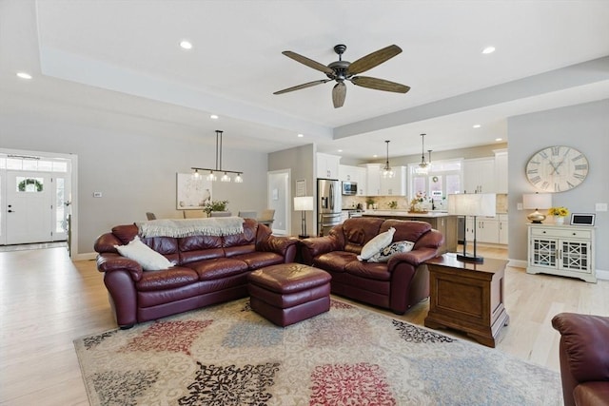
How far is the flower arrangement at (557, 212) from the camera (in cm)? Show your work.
Opposite edges: (548, 210), (569, 212)
Physical size ~ 32.5 cm
Size in pixels = sqrt((569 - 548)**2 + (212 - 210)**2) = 21 px
Focal length ~ 280 px
Depth = focal length * physical size / size in pixels = 280 * 32.5 / 21 = 433.3 cm
